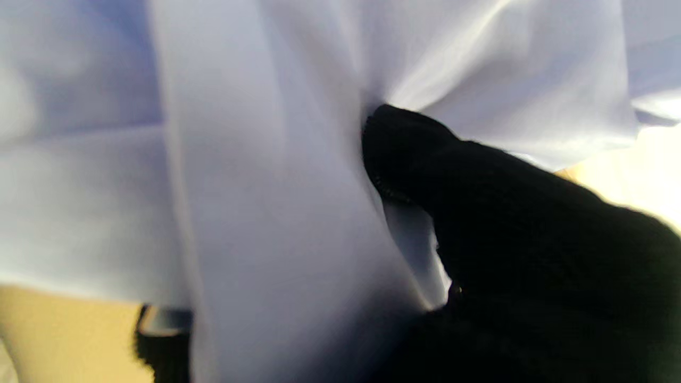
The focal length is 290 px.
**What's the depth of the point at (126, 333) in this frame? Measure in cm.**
It's roughly 24.9 cm from the lens.

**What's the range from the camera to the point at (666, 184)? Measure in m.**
About 0.483 m.

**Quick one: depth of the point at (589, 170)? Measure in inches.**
Its depth is about 16.7 in.

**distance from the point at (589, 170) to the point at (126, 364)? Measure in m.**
Somewhere around 0.606 m.

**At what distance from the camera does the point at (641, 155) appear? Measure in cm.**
Maybe 46.2 cm.

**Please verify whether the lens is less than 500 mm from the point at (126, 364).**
Yes.

